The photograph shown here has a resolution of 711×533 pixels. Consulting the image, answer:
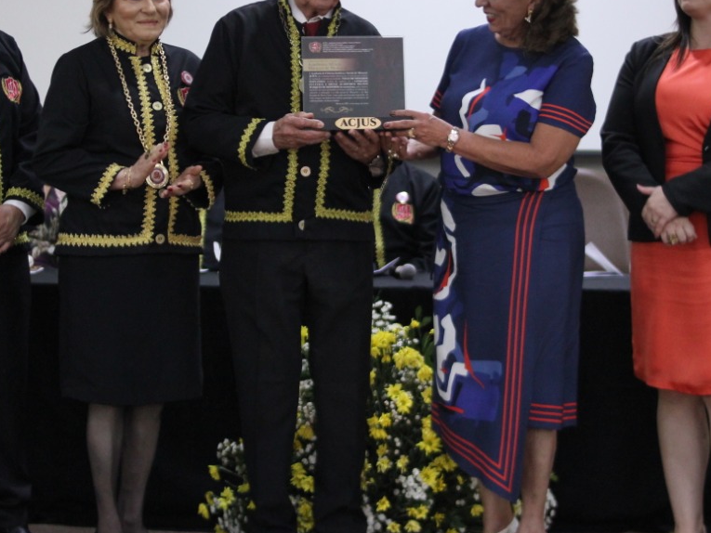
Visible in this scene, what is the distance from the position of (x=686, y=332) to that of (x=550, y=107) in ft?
2.32

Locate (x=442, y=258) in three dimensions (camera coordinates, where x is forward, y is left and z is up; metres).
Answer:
(3.11, -0.23, 0.02)

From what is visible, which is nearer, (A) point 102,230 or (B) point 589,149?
(A) point 102,230

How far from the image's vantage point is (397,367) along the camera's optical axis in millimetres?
3530

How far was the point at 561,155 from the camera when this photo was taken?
2.89 metres

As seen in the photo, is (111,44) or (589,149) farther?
(589,149)

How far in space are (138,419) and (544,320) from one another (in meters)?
1.09

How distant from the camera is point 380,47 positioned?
9.33 feet

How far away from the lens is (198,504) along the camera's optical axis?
12.4ft

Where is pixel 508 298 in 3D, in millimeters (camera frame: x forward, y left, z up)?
(2955, -381, -79)

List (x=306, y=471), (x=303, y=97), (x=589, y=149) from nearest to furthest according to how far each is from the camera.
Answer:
(x=303, y=97) < (x=306, y=471) < (x=589, y=149)

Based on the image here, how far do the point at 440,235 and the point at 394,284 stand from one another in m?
0.76

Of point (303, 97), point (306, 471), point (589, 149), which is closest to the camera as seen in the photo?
point (303, 97)

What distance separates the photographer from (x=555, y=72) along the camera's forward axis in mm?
2920

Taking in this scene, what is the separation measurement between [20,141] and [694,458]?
208cm

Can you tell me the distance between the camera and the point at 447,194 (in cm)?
311

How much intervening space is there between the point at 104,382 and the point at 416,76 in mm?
3116

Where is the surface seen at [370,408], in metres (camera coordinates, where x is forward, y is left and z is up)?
(3.47, -0.04, -0.41)

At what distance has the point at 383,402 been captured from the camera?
345 centimetres

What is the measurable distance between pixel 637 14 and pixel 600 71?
311mm

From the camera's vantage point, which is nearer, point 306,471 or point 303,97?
point 303,97

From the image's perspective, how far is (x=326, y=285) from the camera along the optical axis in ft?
9.91

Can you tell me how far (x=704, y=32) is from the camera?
10.3 ft
